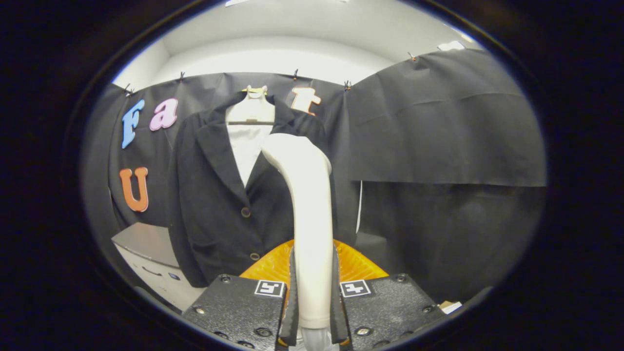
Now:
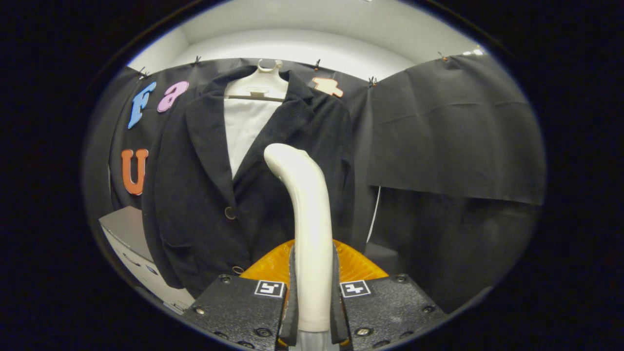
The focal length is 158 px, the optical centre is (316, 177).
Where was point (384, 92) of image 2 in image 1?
[358, 95]
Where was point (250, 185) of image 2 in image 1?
[258, 190]
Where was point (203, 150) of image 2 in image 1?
[220, 169]
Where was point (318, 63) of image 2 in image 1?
[296, 73]
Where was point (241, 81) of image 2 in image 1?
[236, 108]
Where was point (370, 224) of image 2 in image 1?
[357, 216]
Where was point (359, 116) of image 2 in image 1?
[336, 121]
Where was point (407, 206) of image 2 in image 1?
[387, 197]
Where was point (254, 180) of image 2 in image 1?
[261, 185]
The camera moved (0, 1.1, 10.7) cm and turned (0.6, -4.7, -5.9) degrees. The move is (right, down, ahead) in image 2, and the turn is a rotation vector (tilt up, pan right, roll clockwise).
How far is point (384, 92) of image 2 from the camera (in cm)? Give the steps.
Same point in image 1: (358, 95)
Lens distortion: too large to triangulate
Depth: about 75.0 cm
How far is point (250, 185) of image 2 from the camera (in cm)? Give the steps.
Same point in image 1: (258, 190)
Lens distortion: small
With the camera's turn undone = (258, 190) rotated by (-0.6, 4.7, 5.9) degrees = (271, 186)
Disparity in x = 271 - 250 = 21 px
Pixels from centre = 271 - 316 = -45 px
Depth = (focal length * move right - pixels from centre * move ahead) / disparity = (158 * 0 - (-45) * 10.7) / 21 = (0 - (-481.5)) / 21 = 481.5 / 21 = 22.9 cm
